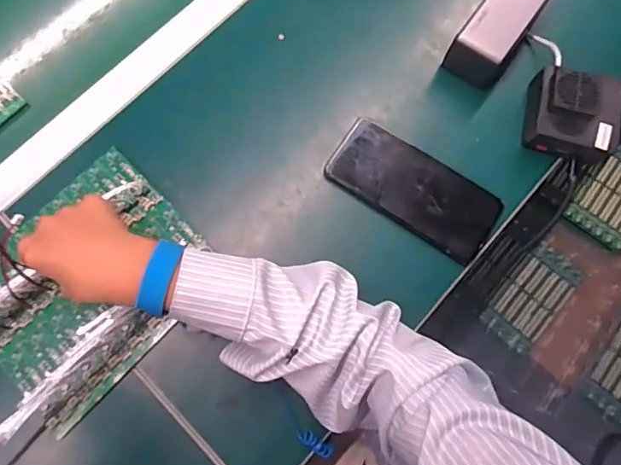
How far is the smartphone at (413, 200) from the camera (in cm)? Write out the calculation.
Opposite edges: (340, 143), (488, 236)
True size parallel to the image plane ~ 16.4 cm
Apparent size = sqrt((488 - 340)**2 + (236 - 143)**2) = 175 px
Focal length ~ 500 px
Distance = focal length * true size / apparent size = 500 * 16.4 / 175 = 46.9 cm
